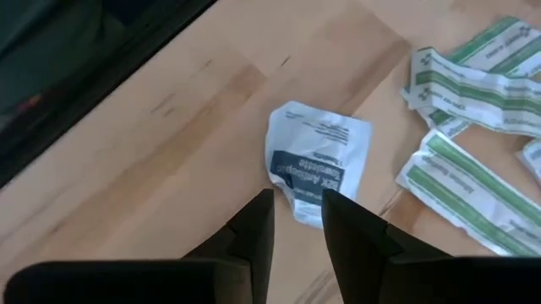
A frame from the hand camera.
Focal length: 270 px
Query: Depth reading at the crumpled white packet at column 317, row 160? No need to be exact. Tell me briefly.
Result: The camera is 5 inches from the crumpled white packet at column 317, row 160.
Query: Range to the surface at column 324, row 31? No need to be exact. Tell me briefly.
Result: Roughly 6 inches from the viewpoint.
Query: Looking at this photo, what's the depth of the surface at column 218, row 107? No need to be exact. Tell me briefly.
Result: It's 5 inches away.
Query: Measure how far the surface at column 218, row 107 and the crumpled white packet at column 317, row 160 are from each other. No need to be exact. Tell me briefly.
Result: It comes to 2 inches.
